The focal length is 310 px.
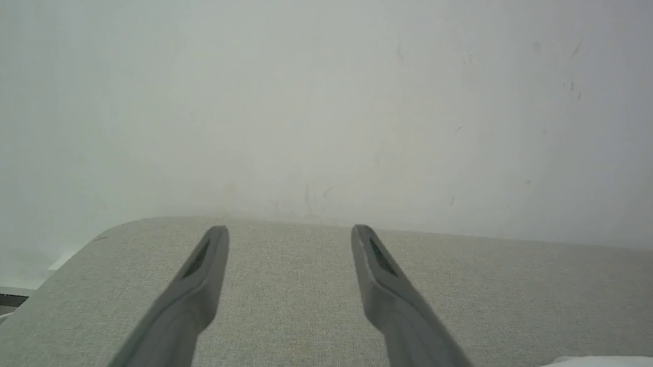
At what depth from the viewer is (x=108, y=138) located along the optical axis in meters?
0.52

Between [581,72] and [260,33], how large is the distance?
1.619ft

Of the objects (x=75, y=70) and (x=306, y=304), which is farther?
(x=75, y=70)

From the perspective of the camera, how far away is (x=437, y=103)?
1.712ft

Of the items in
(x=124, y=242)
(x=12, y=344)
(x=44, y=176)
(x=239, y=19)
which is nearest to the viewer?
(x=12, y=344)

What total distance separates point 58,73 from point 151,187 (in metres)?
0.23

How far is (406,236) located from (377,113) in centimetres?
21.2

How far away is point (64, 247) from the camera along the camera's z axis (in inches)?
24.19

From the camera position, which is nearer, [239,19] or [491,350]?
[491,350]

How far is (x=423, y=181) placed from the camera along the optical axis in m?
0.58

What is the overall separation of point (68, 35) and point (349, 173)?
0.50 meters

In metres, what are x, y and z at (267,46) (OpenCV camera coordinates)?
(-0.090, -0.206, 0.478)

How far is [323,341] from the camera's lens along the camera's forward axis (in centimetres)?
23.8

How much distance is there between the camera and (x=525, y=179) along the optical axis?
57.9cm

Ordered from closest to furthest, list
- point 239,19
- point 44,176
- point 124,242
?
1. point 124,242
2. point 239,19
3. point 44,176

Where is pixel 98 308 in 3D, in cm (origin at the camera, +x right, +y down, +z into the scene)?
(-20.9, 11.4, 25.6)

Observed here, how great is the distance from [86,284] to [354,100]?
0.44m

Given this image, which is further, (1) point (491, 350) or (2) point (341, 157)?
(2) point (341, 157)

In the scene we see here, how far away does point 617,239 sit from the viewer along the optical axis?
0.63 m

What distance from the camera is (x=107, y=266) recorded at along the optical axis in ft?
1.04

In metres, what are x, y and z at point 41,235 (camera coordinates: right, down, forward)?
(-0.613, 0.110, 0.600)

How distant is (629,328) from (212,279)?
38.6 cm

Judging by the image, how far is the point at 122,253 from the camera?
34.1 cm
